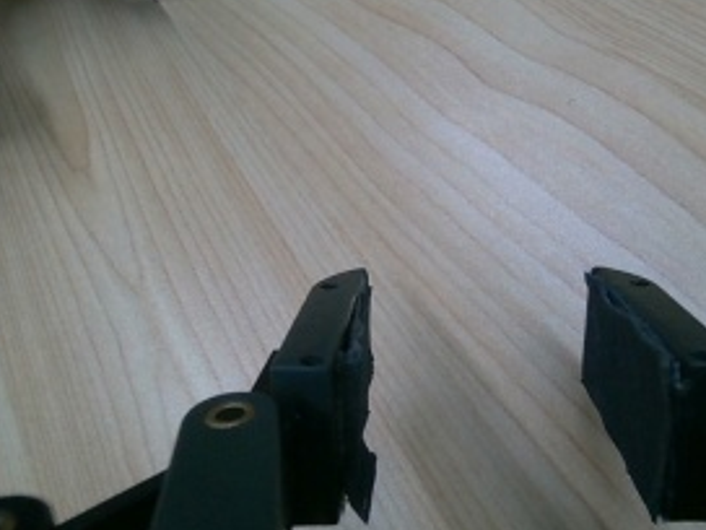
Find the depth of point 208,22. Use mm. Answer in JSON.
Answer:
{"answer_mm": 203}
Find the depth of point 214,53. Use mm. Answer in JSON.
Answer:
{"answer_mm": 194}
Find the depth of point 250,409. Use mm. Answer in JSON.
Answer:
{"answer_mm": 68}
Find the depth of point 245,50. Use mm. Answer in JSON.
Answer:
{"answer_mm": 190}
